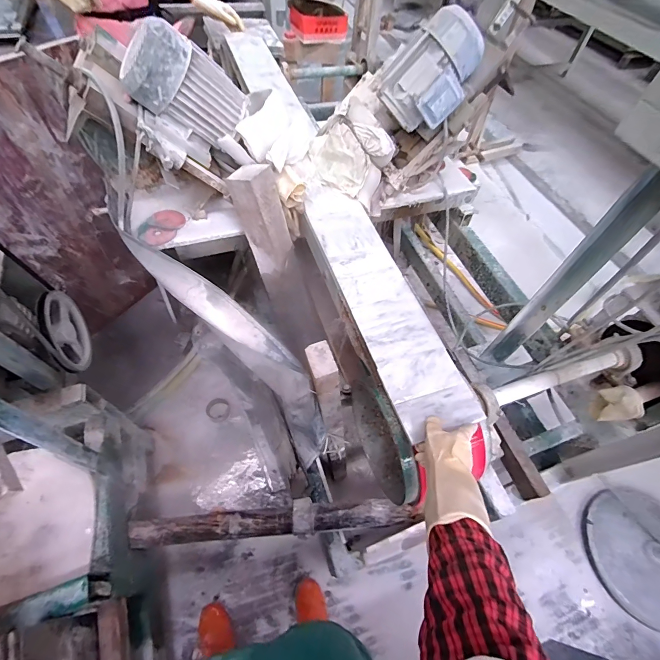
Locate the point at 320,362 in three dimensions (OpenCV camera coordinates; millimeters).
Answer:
(-19, 63, 693)

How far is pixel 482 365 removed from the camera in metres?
1.135

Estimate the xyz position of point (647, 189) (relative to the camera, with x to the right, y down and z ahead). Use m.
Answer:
(0.567, -0.252, 0.627)

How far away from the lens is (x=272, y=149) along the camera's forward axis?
80.1cm

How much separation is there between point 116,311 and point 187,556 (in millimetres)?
1003

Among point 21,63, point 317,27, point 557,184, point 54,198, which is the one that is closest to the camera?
point 21,63

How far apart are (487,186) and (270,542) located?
2.352 meters

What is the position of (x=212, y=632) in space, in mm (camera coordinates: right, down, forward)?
(-339, 871, 1010)

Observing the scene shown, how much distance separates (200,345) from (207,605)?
0.873 metres

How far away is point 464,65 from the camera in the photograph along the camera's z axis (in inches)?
32.25

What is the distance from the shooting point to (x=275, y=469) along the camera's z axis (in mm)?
1265

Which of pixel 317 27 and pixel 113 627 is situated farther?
pixel 317 27

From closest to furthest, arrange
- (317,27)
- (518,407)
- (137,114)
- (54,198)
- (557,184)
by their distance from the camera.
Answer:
1. (137,114)
2. (54,198)
3. (518,407)
4. (317,27)
5. (557,184)

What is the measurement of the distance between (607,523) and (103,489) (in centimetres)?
157.7

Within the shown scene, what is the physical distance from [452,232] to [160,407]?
1.303 m

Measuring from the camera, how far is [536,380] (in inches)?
32.64

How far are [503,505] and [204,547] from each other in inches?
36.13

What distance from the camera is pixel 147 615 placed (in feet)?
2.903

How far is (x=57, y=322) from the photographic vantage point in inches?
34.37

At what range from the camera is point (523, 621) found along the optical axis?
1.007ft

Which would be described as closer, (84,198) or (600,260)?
(600,260)

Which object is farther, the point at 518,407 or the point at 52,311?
the point at 518,407

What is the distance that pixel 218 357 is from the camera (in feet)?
4.692
